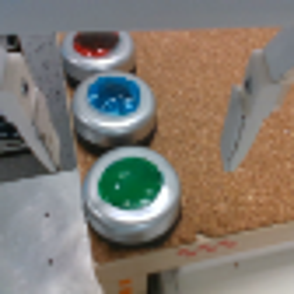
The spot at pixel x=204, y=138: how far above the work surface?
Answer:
0 mm
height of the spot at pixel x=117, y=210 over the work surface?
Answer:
35 mm
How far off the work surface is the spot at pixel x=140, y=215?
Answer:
35 mm
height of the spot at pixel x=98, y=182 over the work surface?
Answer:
35 mm
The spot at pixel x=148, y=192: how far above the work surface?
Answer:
39 mm
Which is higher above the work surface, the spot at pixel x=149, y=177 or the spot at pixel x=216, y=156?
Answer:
the spot at pixel x=149, y=177
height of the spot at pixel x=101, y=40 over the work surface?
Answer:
40 mm
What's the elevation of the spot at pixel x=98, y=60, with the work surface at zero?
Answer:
37 mm
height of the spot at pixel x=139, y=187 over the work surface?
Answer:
39 mm
